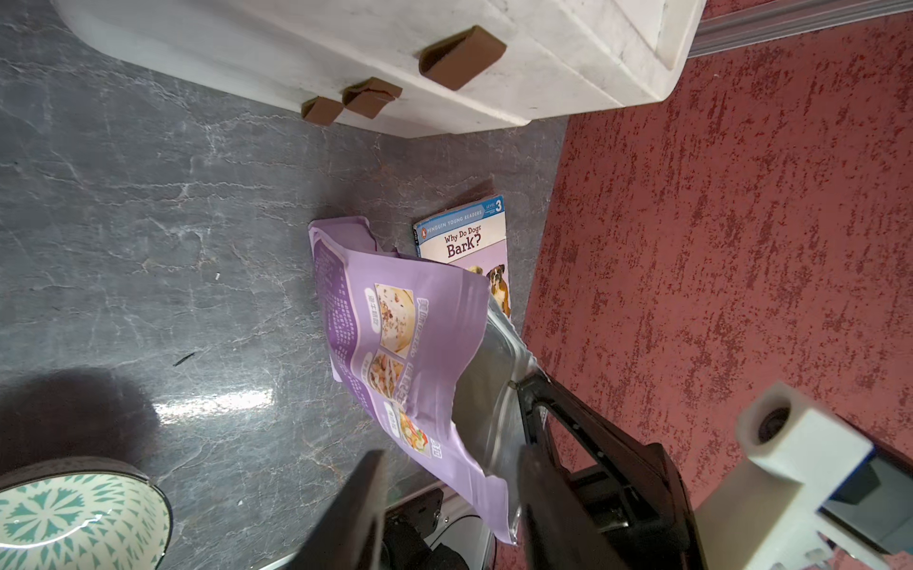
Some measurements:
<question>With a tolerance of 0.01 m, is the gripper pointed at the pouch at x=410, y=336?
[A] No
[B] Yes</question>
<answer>A</answer>
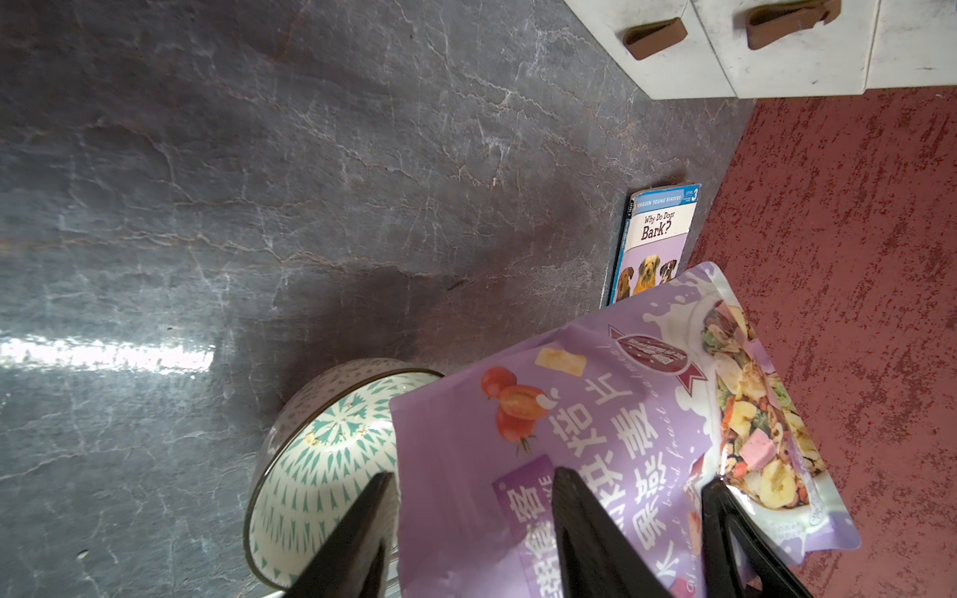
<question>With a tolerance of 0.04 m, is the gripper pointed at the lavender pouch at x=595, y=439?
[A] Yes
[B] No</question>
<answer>B</answer>
